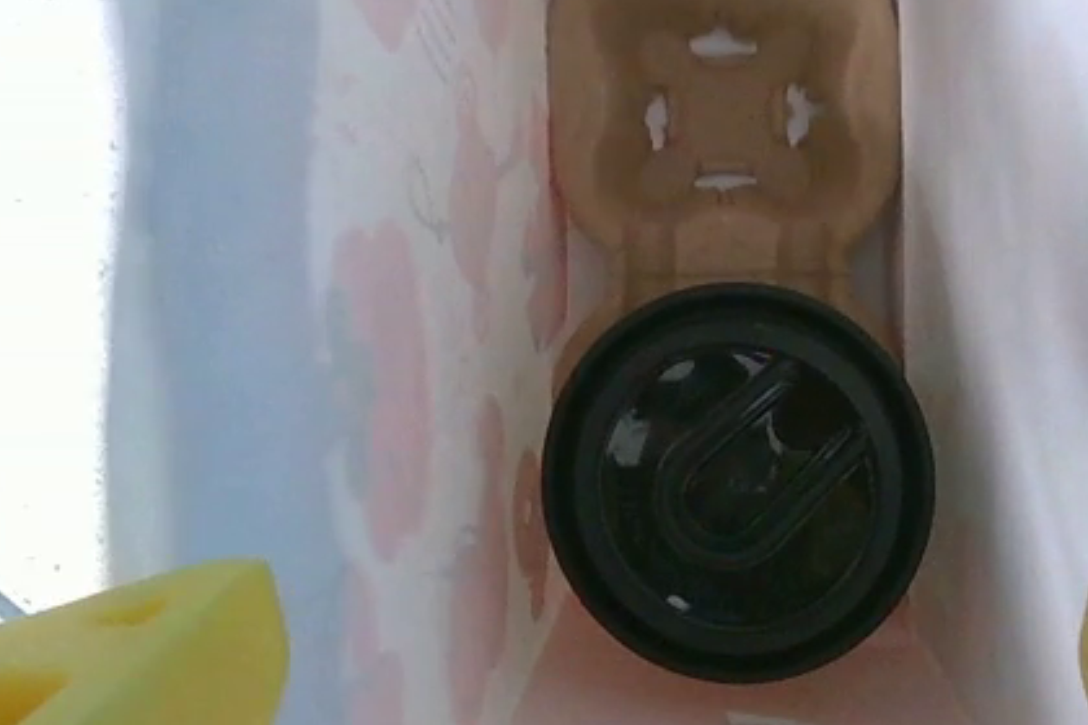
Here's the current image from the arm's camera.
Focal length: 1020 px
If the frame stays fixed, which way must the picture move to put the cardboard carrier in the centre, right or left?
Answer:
left
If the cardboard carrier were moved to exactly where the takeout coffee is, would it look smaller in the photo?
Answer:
no
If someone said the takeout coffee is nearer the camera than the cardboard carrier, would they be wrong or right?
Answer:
right
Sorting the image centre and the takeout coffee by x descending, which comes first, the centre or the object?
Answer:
the object
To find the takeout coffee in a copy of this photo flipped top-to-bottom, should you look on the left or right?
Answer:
right
